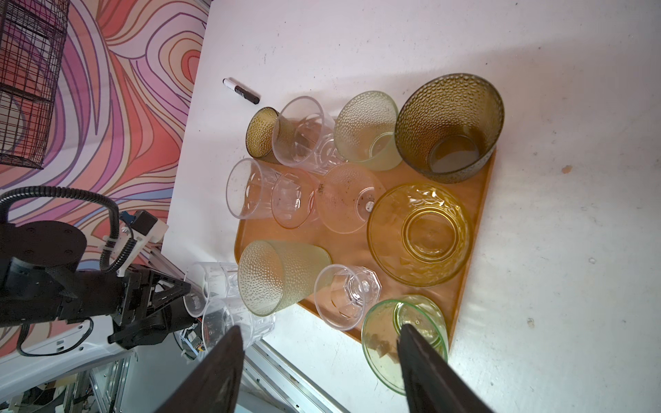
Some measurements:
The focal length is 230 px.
1. Is the separation between point (562, 313) and the camera under 9.9 centimeters? (yes/no)
No.
2. Is the separation between point (135, 315) and the camera under 22 centimeters? (yes/no)
No.
3. Is the separation between point (323, 366) and the camera under 26 centimeters? (yes/no)
No.
4. Is the separation between point (332, 391) and the camera under 70 centimeters? (yes/no)
Yes.
